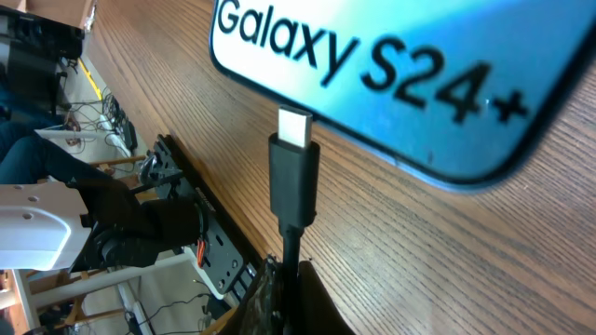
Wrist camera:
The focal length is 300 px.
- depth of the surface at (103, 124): 246.7 cm
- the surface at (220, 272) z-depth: 35.7 cm
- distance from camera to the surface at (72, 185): 27.2 cm
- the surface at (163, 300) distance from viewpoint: 193.2 cm
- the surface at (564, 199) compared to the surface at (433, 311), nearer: The surface at (564, 199)
